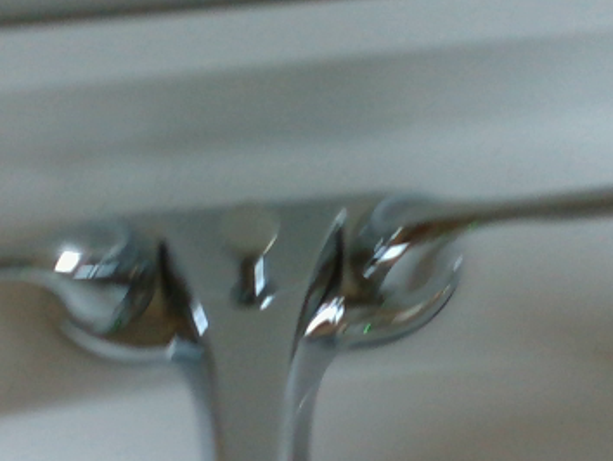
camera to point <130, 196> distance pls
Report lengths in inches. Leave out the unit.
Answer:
14.5
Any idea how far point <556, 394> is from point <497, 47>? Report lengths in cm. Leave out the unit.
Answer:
12.1
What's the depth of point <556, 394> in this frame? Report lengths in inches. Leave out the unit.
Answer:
14.1
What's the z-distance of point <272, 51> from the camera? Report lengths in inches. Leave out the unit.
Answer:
14.5
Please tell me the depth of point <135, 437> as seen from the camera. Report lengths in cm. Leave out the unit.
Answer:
35.5
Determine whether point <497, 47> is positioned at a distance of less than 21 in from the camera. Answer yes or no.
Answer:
yes
